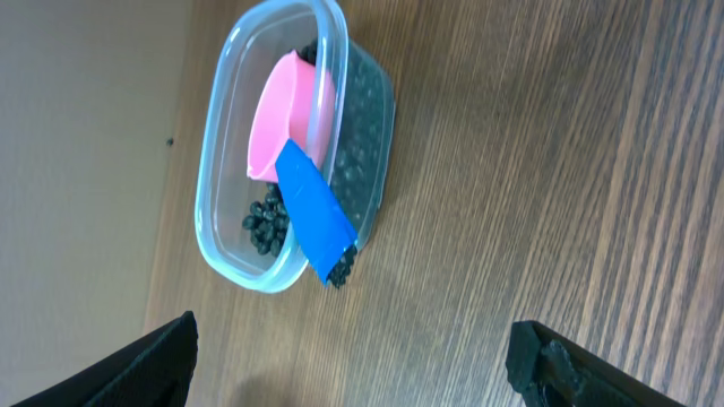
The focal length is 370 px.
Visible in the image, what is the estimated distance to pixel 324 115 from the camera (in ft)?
0.551

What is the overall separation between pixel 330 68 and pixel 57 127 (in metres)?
0.414

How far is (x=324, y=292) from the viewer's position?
260 mm

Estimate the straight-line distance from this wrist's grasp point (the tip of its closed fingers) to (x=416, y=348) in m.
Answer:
0.123

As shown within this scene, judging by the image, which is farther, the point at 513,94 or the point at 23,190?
the point at 23,190

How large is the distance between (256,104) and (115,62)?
0.313m

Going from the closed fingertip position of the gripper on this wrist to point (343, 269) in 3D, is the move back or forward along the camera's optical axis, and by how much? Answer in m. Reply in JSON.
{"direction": "forward", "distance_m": 0.026}

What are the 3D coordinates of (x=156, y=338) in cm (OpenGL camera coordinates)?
(-4.3, -2.9, -7.8)

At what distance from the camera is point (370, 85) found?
207mm

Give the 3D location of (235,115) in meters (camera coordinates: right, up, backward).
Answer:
(-0.083, 0.059, -0.249)

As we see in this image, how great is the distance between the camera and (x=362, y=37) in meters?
0.261

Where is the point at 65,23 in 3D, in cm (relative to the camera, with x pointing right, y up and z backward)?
(-32.7, 20.1, -40.5)

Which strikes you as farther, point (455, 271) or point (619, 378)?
point (455, 271)

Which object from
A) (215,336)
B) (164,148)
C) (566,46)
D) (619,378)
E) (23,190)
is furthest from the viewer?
(164,148)

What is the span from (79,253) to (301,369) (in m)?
0.355

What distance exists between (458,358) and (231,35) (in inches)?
9.11

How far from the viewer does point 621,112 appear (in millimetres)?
149

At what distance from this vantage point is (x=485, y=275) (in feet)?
0.595

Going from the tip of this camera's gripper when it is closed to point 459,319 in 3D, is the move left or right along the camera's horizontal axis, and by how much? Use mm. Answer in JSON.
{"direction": "right", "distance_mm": 52}

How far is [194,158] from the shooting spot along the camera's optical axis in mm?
443

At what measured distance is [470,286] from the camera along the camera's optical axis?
7.33 inches

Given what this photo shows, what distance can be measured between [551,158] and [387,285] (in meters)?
0.114

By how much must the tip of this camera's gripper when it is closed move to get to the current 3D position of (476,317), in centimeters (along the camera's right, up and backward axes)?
(5.9, -2.2, -8.7)

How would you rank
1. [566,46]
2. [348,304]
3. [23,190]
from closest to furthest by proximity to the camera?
[566,46] → [348,304] → [23,190]

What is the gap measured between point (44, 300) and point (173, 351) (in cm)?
48.3

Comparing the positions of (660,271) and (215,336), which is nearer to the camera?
(660,271)

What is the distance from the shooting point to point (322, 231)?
12.7cm
